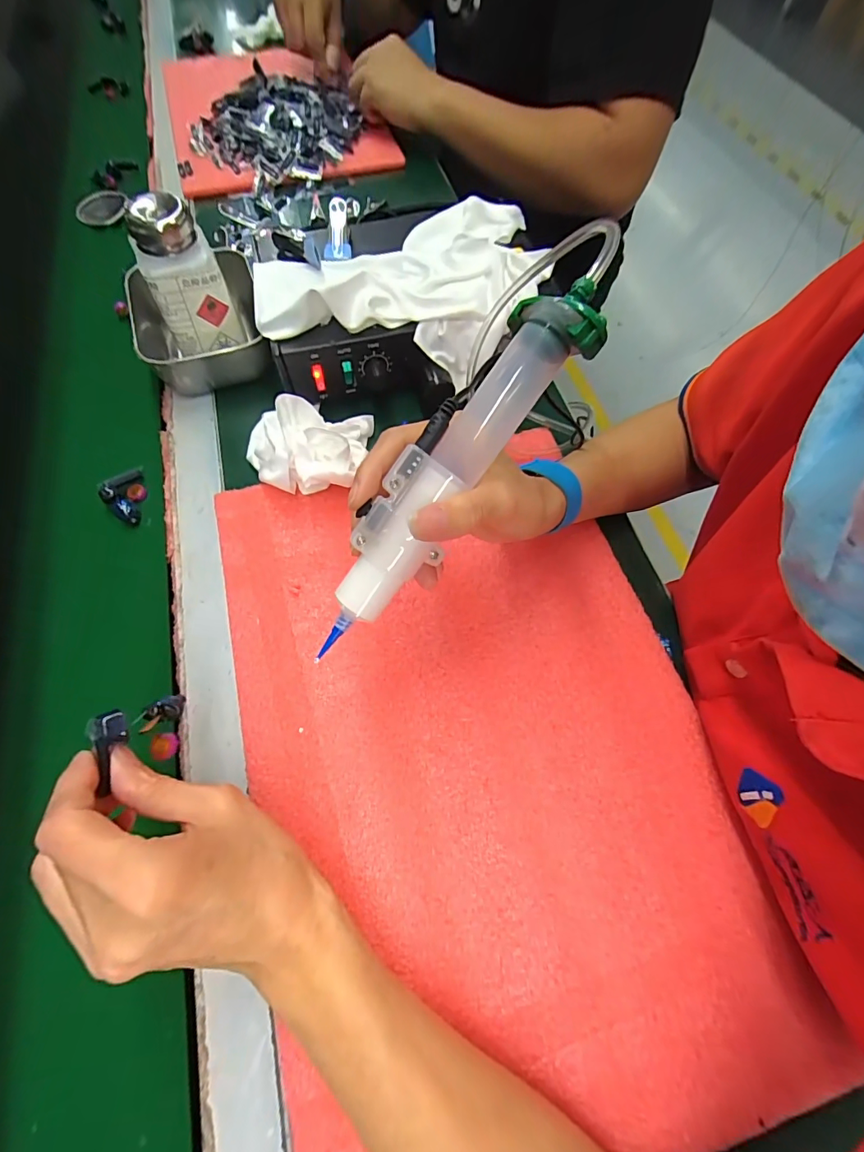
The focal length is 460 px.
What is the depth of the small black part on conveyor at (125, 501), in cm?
34.4
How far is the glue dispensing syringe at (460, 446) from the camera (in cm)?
20.9
